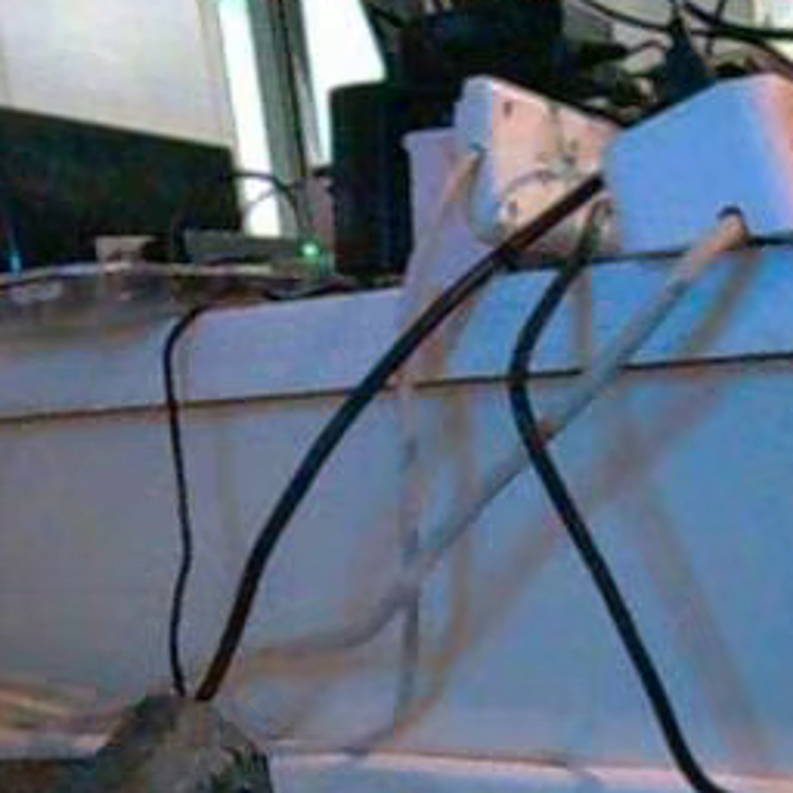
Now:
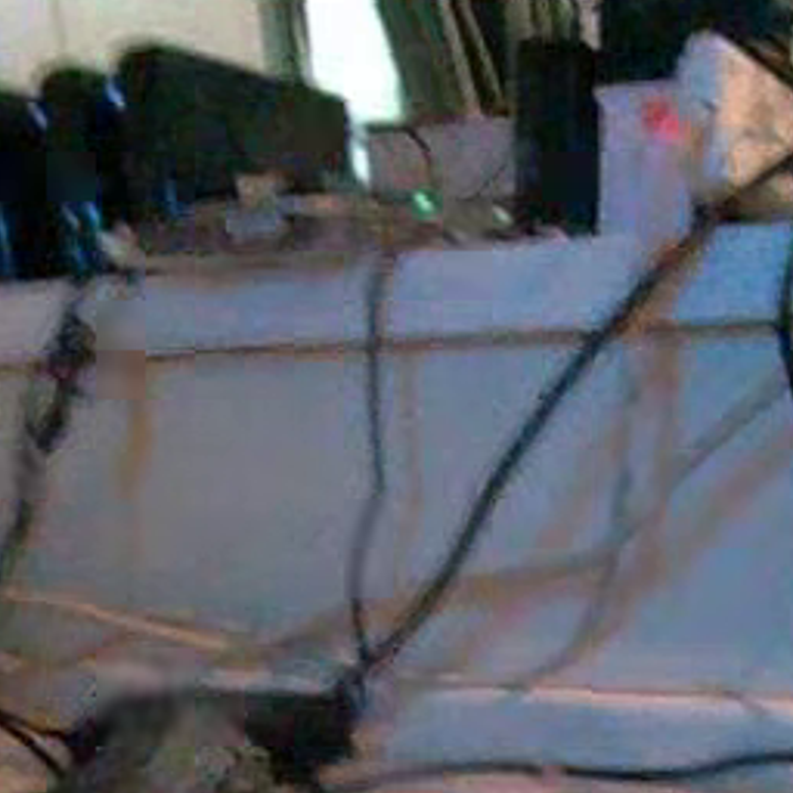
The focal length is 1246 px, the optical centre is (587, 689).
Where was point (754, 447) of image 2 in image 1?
[534, 503]
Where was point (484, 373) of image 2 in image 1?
[288, 433]
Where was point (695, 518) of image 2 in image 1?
[493, 577]
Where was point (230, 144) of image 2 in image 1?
[82, 205]
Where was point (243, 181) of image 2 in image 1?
[102, 242]
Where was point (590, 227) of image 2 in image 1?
[390, 279]
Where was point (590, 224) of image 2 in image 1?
[393, 276]
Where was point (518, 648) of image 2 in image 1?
[346, 710]
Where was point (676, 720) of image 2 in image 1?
[494, 784]
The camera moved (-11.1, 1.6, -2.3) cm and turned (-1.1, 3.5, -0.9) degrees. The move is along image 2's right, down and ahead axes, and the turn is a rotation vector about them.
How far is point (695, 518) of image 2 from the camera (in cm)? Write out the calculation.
Same point in image 1: (493, 577)
Lens distortion: small
Corrected for the turn = (493, 577) rotated by (1.1, -3.5, 0.9) degrees = (418, 550)
Shift in x = 418 − 695 = -277 px
Pixels from centre = 418 − 587 = -169 px
Depth = (focal length × move right − pixels from centre × move ahead) ÷ shift = (1246 × (-11.1) − (-169) × (-2.3)) ÷ (-277) = (-13830.6 − 388.7) ÷ (-277) = -14219.3 ÷ (-277) = 51.3 cm
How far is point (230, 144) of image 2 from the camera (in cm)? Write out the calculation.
Same point in image 1: (82, 205)
Lens distortion: small
Corrected for the turn = (82, 205) rotated by (1.1, -3.5, 0.9) degrees = (-5, 155)
Shift in x = -5 − 230 = -235 px
Pixels from centre = -5 − 587 = -592 px
Depth = (focal length × move right − pixels from centre × move ahead) ÷ shift = (1246 × (-11.1) − (-592) × (-2.3)) ÷ (-235) = (-13830.6 − 1361.6) ÷ (-235) = -15192.2 ÷ (-235) = 64.6 cm
